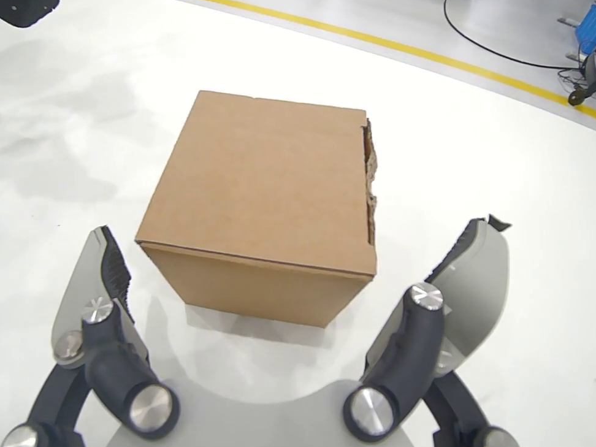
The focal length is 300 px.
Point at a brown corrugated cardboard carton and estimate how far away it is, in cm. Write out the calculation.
Pixel: (257, 221)
Edge pixels: (153, 195), (373, 222)
Span in the image = √((373 − 153)² + (222 − 195)²) = 222 px
Physical span ≈ 6.9 cm
Depth = focal length × physical span ÷ span in the image = 300 × 6.9 ÷ 222 = 9.3 cm
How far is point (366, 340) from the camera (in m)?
0.160
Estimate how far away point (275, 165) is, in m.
0.099
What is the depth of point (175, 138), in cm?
23.9
